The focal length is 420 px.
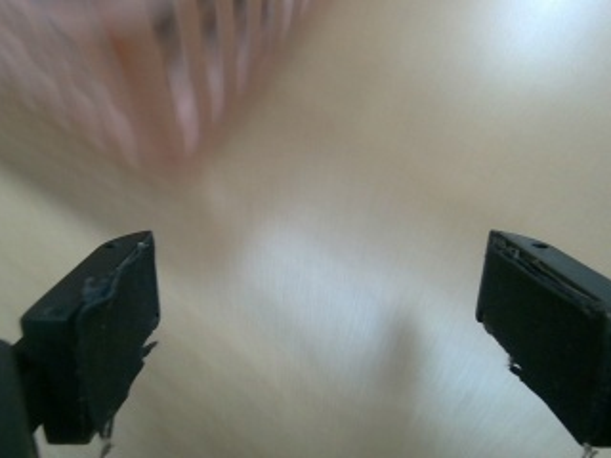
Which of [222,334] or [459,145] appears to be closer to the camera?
[222,334]

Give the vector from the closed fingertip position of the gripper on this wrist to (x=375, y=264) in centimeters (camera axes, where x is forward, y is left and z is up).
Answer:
(2.1, -2.0, -0.5)

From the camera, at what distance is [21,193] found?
0.135 meters

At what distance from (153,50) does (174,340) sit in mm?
81

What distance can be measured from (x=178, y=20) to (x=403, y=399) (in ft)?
0.394

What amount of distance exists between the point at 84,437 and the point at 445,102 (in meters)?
0.151

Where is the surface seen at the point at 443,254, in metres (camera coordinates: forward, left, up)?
(0.135, -0.044, -0.008)

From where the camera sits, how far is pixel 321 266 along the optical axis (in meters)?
0.135

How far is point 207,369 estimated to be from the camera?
12.0 cm

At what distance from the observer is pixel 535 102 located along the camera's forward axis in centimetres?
15.5

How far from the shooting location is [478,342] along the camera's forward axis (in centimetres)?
13.0

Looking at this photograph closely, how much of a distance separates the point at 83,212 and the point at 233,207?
5.2 cm

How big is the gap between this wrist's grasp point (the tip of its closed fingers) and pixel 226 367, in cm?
4.3

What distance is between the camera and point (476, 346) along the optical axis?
0.130 metres

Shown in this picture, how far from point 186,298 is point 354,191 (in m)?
0.064

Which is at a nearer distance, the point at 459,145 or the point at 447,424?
the point at 447,424

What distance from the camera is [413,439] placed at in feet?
0.395

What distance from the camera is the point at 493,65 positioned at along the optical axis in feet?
0.524

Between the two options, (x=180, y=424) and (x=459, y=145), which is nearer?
(x=180, y=424)

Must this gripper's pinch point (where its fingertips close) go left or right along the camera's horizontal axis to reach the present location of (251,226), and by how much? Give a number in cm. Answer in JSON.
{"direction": "left", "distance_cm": 2.0}

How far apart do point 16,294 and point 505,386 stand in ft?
0.505

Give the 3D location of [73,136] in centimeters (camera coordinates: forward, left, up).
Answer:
(14.7, 8.5, 3.4)

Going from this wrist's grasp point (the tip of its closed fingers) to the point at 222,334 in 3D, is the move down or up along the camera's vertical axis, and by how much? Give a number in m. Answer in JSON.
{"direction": "down", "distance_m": 0.025}

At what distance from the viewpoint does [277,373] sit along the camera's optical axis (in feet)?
0.397

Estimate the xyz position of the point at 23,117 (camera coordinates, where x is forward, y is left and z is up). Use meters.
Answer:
(0.148, 0.105, 0.042)
